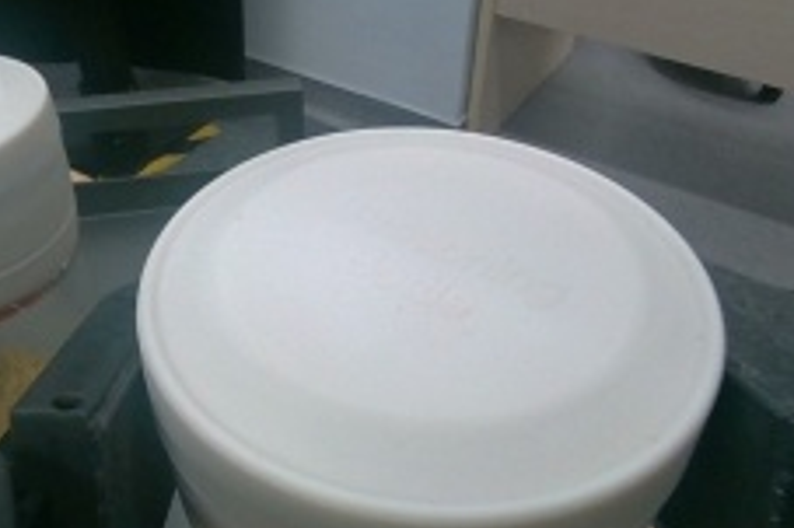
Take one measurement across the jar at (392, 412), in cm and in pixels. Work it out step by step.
Real size ≈ 4.9 cm
Edges: (155, 412), (708, 412)
Apparent size = 708 - 155 = 553 px
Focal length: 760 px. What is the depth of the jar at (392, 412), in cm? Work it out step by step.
Depth = focal length · real size / apparent size = 760 · 4.9 / 553 = 6.7 cm
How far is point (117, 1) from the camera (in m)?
1.517
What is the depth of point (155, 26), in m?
1.635
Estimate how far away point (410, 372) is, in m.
0.068
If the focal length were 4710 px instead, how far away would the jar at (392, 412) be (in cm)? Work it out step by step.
Depth = focal length · real size / apparent size = 4710 · 4.9 / 553 = 41.7 cm
